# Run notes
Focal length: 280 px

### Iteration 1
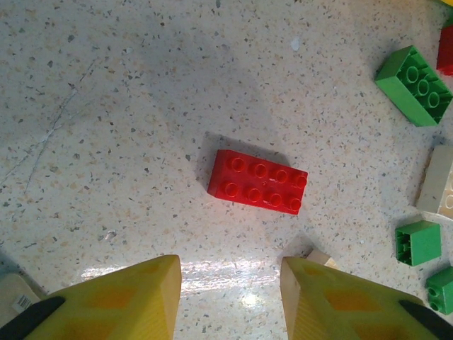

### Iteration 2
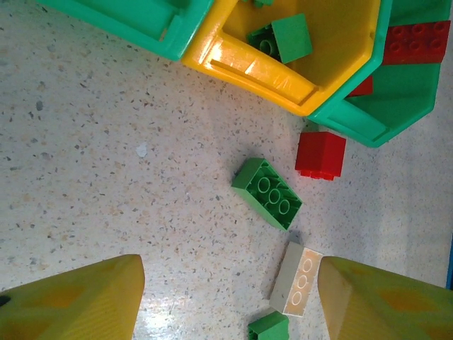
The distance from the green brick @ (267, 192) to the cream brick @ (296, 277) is 0.092 m.
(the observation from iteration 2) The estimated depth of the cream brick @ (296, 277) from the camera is 0.259 m.
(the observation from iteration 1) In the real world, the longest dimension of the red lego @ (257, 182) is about 0.066 m.
